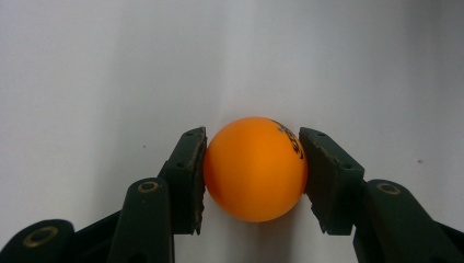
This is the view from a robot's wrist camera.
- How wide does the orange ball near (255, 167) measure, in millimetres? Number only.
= 34
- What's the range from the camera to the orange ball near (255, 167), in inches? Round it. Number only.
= 3
